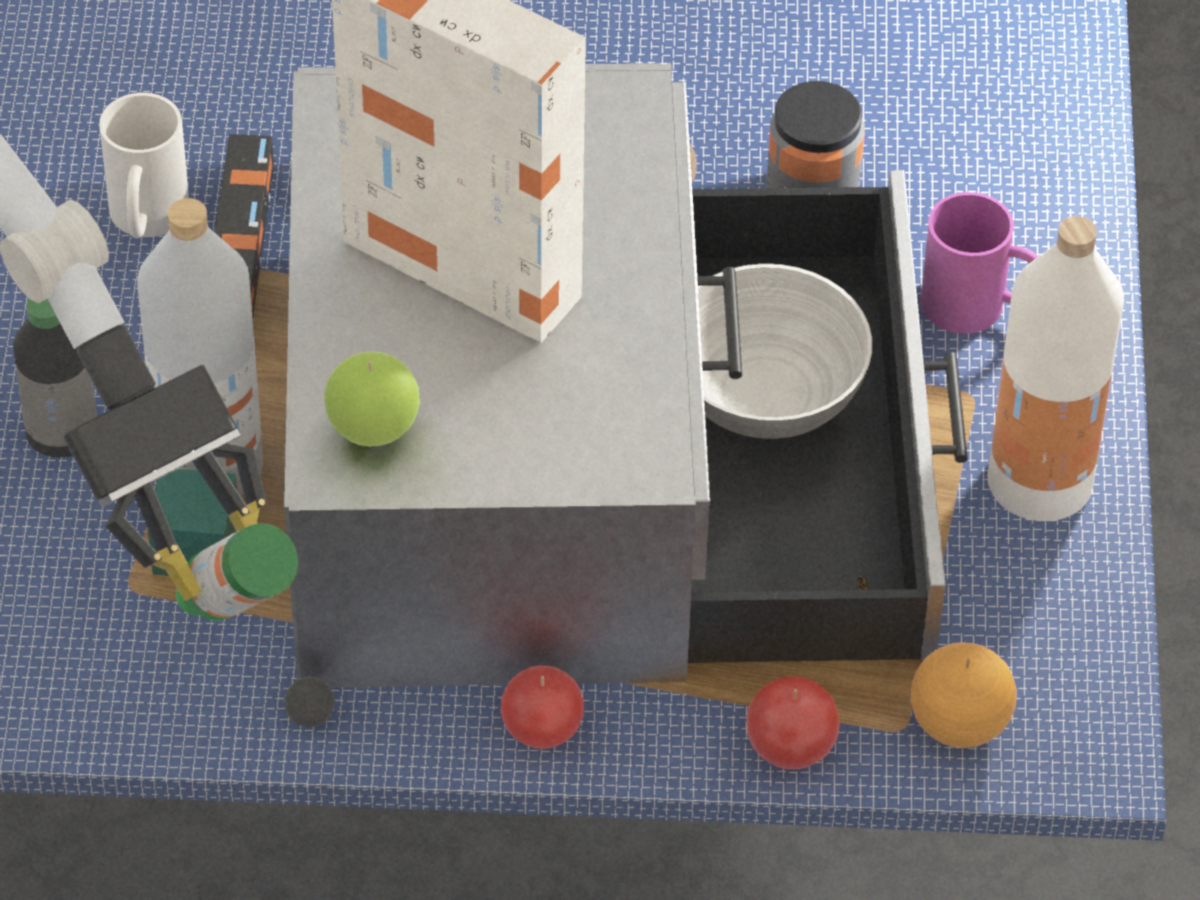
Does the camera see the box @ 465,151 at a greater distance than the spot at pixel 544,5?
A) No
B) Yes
A
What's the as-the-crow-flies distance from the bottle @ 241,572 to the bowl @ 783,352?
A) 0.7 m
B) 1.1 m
A
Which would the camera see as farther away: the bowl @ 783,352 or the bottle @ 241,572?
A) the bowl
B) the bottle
A
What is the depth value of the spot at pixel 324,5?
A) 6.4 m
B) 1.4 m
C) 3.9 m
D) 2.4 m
C
